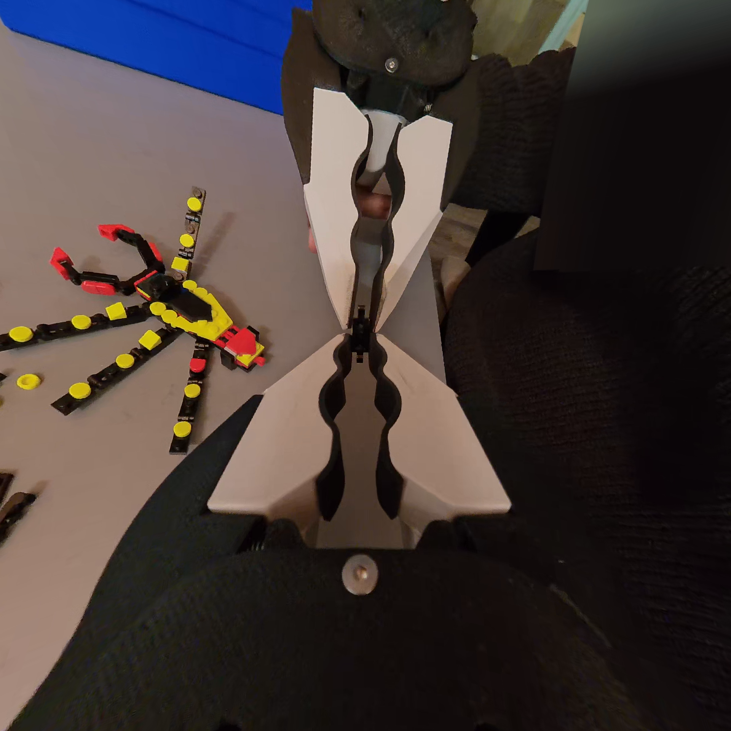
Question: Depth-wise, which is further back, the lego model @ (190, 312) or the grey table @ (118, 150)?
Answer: It's the grey table.

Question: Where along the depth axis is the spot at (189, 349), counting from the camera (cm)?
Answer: It's roughly 19.4cm from the lens.

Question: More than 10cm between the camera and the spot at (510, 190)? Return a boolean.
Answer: true

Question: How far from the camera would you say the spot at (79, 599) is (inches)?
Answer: I'd say 5.1in.

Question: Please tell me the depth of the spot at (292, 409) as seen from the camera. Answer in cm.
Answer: Somewhere near 8.9cm.

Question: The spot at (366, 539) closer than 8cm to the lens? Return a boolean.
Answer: false

